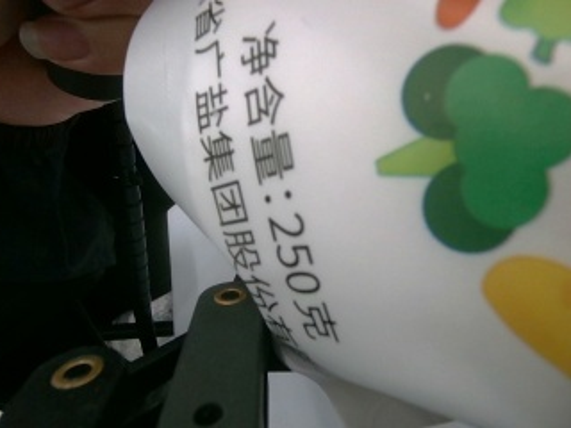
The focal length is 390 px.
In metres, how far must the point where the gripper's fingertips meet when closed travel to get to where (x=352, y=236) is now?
0.05

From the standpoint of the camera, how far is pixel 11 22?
0.11m

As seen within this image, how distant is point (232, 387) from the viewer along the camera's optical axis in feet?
0.22

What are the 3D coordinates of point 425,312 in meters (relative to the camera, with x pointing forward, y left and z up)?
(0.056, -0.021, -0.015)

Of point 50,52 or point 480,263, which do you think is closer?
point 480,263

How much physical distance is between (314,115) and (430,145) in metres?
0.02

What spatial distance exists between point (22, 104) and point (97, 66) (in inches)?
1.35

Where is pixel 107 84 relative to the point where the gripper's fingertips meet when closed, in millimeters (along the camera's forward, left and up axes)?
(7, 71, 44)

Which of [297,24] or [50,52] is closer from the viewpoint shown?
[297,24]

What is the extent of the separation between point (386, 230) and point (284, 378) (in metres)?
0.16

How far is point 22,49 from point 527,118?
0.13m

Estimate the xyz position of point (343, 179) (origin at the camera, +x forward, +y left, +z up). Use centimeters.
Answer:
(5.7, -0.9, 0.5)

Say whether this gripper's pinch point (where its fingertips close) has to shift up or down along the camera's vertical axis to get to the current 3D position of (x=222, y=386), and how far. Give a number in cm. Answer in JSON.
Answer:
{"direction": "down", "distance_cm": 2.3}

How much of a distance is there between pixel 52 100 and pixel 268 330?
101 mm

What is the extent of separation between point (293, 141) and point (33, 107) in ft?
0.35

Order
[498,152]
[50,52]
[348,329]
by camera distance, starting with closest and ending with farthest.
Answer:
[498,152] → [348,329] → [50,52]

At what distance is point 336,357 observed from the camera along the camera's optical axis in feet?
0.23

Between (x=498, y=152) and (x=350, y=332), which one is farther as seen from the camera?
(x=350, y=332)

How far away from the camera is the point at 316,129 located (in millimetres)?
58

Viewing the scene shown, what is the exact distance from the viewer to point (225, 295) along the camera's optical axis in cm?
9.2

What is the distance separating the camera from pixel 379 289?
0.192ft

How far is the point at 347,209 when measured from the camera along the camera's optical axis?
58mm

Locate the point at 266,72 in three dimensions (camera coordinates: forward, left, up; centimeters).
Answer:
(6.2, 0.3, 2.2)

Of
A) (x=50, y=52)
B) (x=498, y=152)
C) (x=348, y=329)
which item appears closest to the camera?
(x=498, y=152)

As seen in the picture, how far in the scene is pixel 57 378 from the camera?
0.231 feet

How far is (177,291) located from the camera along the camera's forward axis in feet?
1.01
